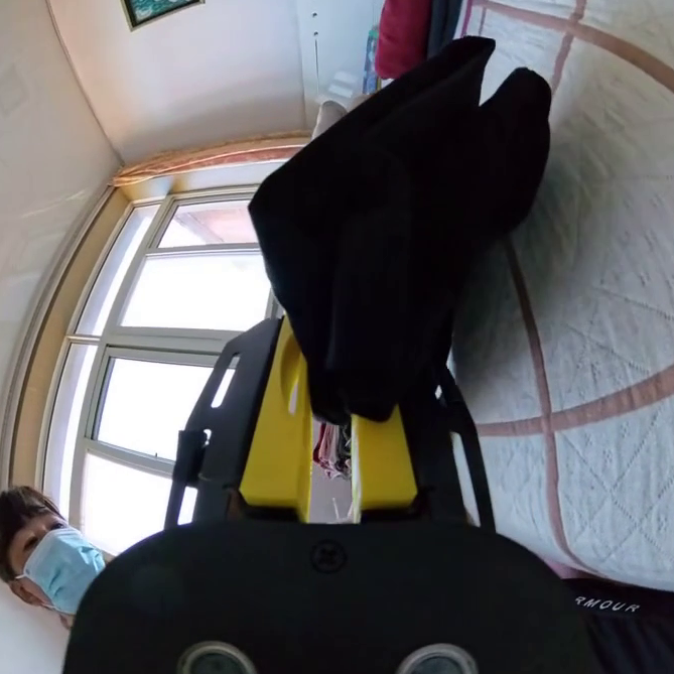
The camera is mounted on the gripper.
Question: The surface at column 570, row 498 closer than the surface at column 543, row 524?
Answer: Yes.

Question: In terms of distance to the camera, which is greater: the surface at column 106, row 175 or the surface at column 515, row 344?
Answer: The surface at column 106, row 175.

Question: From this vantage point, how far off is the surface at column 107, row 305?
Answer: Around 168.8 centimetres.

